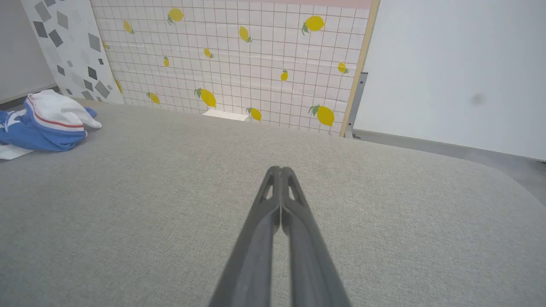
Which sits in front relative to the camera, point (415, 166) or point (134, 12)?
A. point (415, 166)
B. point (134, 12)
A
How far from the camera would you say point (161, 33) is?
A. 94cm
B. 748cm
C. 374cm
D. 187cm
A
Find the depth of point (334, 77).
A. 85cm
B. 47cm
A
From point (62, 89), how far is point (149, 165)?
A. 158cm
B. 40cm
C. 80cm
A
How far is point (149, 165) from where the picture was taken?
A. 34cm
B. 50cm
C. 16cm
D. 24cm
A
What depth does the camera see point (62, 89) at?
A. 474cm
B. 249cm
C. 131cm
C
Along the viewing direction, how far away is point (428, 12)?
A. 78cm
B. 35cm
C. 52cm
D. 24cm
A
